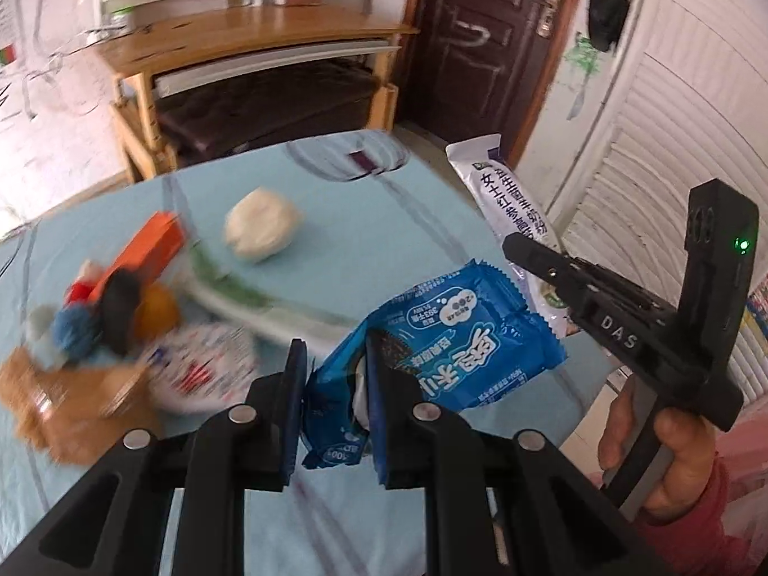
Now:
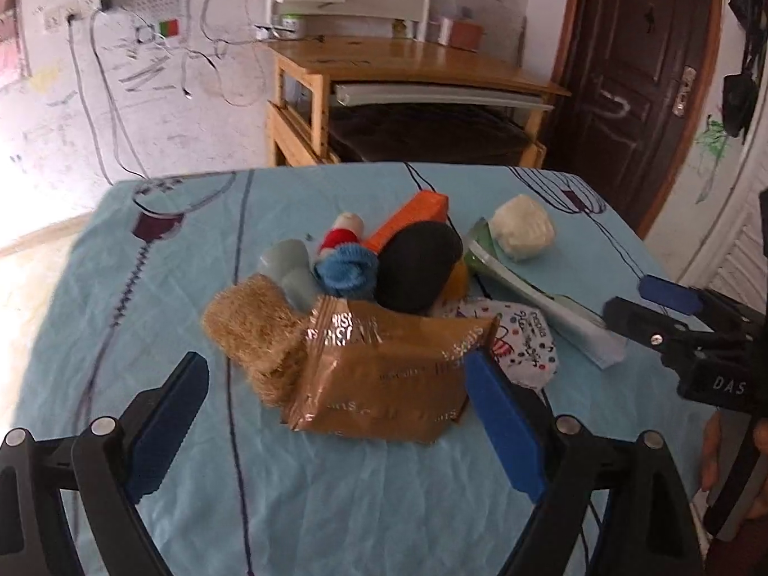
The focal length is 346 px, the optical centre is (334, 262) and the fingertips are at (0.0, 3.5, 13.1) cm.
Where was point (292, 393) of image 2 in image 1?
[45, 440]
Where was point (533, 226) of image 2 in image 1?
[261, 226]
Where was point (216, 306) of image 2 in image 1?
out of view
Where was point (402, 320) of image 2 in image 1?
[88, 377]
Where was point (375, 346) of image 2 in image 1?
[56, 412]
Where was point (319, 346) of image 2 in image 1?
[38, 409]
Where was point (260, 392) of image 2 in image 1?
[30, 442]
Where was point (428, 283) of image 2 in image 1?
[120, 331]
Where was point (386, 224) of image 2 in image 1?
[112, 267]
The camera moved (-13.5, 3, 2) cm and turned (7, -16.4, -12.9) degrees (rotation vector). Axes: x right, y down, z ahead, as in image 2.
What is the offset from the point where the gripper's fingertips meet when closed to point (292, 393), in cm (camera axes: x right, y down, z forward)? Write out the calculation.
Match in image 1: (45, 440)
Lens distortion: too large to triangulate
Depth by eye ≈ 14.9 cm
Right of the camera ≈ -1.9 cm
Down from the camera ≈ 6.0 cm
From the fingertips = (right, down, depth) − fingertips = (-1.9, 6.0, 14.9) − (0.0, 3.5, 13.1) = (-1.9, 2.5, 1.8) cm
Between the fingers? no
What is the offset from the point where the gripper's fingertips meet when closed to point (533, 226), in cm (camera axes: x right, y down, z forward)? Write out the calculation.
Match in image 1: (261, 226)
Lens distortion: too large to triangulate
Depth by eye ≈ 24.5 cm
Right of the camera ≈ 16.1 cm
Down from the camera ≈ -2.9 cm
From the fingertips = (right, down, depth) − fingertips = (16.1, -2.9, 24.5) − (0.0, 3.5, 13.1) = (16.1, -6.4, 11.4) cm
Between the fingers? no
